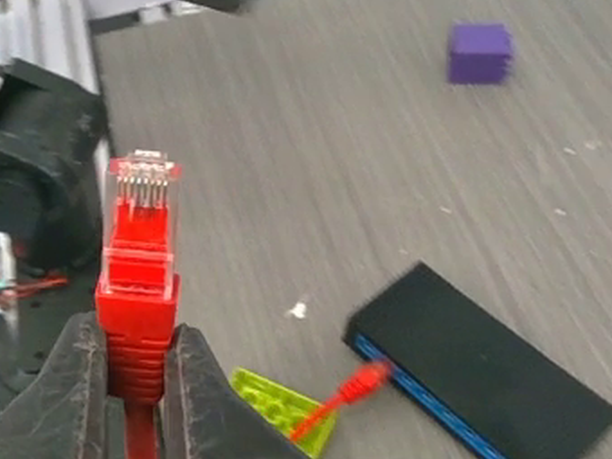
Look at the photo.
The Euclidean distance from the switch seen at (485,366) to the point at (350,42) measures 0.313 meters.
The depth at the switch seen at (485,366) is 0.463 meters.
Comparing the point at (371,139) and the plug seen at (139,236), the smaller distance from the camera belongs to the plug seen at (139,236).
Measured in 3D, the distance from the point at (404,265) to the plug seen at (139,236) is 0.421 meters.
Seen from the camera, the contacts seen at (143,175) lie at a depth of 0.120 meters.
The point at (404,265) sits 0.535 meters from the camera.
